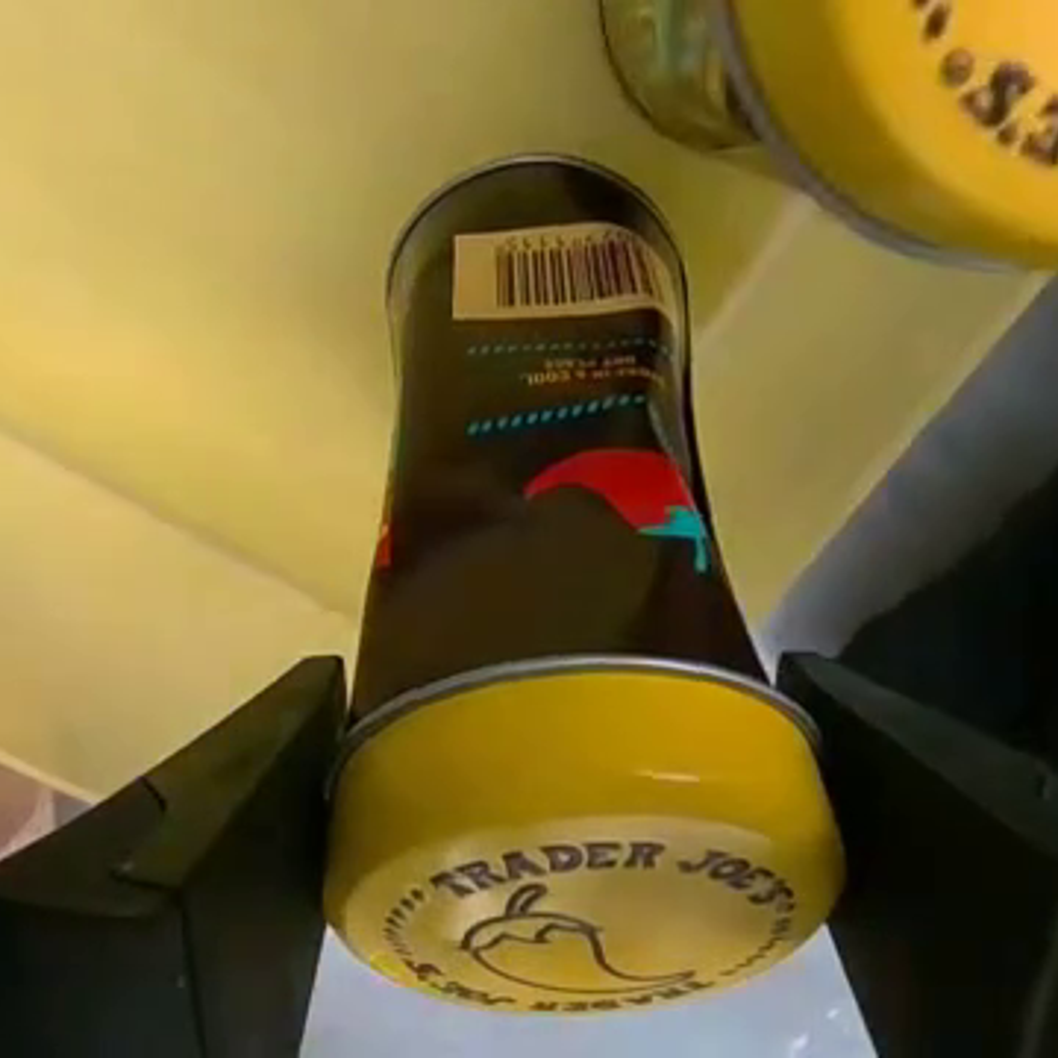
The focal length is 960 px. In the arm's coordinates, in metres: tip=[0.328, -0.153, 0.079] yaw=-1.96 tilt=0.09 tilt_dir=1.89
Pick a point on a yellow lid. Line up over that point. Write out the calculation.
Yellow lid: at (583, 800)
Where the gripper would land: (574, 697)
Offset right in the picture ≈ 0.000 m
Offset up in the picture ≈ 0.014 m (measured in the arm's xy plane; from this camera angle, the point appears below the landing spot)
Picture right, in the arm's axes = (cos(yaw), sin(yaw)) = (cos(-1.96), sin(-1.96)) = (-0.379, -0.925)
Picture up, in the arm's axes = (-sin(yaw), cos(yaw)) = (0.925, -0.379)
Move = offset right × picture right + offset up × picture up = 0.000 × (-0.379, -0.925) + 0.014 × (0.925, -0.379) = (0.013, -0.005) m
New position = tip + move = (0.328, -0.153) + (0.013, -0.005) = (0.341, -0.158) m
Distance to move = √(0.013² + (-0.005)²) = 0.014 m
Lined up before the move (within 0.02 m)? 0.014 < 0.02, so yes
